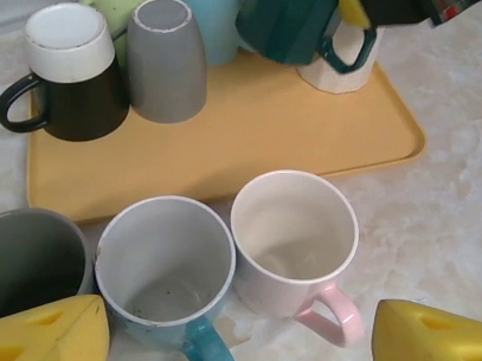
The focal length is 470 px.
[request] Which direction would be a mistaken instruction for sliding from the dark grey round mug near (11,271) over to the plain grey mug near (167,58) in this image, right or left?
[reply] Left
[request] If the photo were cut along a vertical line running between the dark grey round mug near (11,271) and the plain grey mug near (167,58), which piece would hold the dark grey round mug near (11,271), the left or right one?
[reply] Left
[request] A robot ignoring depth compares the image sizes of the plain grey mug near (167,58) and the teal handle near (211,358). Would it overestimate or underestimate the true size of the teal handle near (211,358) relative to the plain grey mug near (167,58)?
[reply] Overestimate
